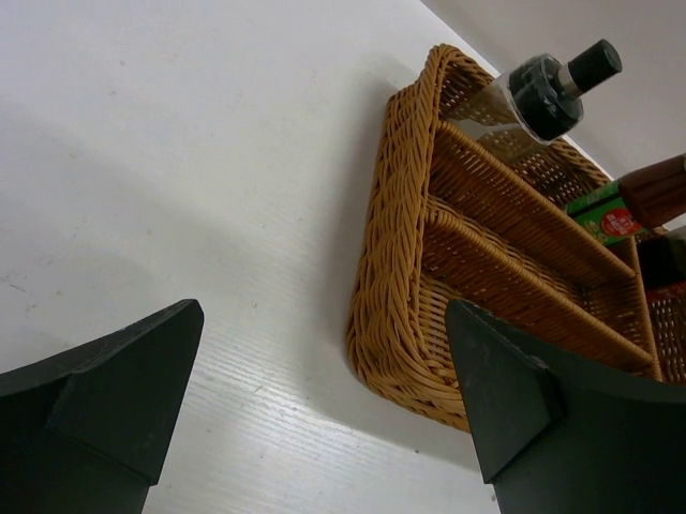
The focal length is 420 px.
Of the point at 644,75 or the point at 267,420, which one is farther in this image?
the point at 644,75

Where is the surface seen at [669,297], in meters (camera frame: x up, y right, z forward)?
(-0.035, 0.340, 0.420)

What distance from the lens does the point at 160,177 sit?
233 mm

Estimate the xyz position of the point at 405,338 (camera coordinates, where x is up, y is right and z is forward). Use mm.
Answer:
(-37, 34, 202)

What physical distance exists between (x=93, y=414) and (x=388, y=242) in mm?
191

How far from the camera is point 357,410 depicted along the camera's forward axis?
24.6 centimetres

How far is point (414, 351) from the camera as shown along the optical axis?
0.201 m

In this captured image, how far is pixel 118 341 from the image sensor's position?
102mm

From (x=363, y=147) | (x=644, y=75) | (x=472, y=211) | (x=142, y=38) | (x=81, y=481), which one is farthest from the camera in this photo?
(x=644, y=75)

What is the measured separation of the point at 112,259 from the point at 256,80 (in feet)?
0.555

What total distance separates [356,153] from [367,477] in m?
0.227

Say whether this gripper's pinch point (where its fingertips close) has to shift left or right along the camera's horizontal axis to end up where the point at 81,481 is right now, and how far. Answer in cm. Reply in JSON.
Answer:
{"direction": "left", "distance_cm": 4.6}

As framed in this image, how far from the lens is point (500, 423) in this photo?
10.1 centimetres

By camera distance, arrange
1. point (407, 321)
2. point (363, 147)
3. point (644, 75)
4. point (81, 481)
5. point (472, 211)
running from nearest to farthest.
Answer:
point (81, 481) → point (407, 321) → point (363, 147) → point (472, 211) → point (644, 75)

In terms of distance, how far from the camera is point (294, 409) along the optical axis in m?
0.225

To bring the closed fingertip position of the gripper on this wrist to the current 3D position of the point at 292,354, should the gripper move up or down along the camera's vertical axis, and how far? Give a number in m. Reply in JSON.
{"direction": "down", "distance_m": 0.036}

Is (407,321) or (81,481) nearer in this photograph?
(81,481)

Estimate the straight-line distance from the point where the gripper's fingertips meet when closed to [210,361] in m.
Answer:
0.091

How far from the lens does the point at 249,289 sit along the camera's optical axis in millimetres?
237

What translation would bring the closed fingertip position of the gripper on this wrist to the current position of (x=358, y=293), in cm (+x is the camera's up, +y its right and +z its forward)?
(-0.3, 1.9, 11.3)

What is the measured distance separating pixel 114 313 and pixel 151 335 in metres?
0.100

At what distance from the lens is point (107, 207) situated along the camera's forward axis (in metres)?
0.212

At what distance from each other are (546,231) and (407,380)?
22.6 centimetres

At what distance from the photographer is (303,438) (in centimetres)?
22.3

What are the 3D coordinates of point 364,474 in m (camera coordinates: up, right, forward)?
(-0.119, 0.017, 0.233)

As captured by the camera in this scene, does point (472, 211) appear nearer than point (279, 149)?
No

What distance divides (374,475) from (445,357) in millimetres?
93
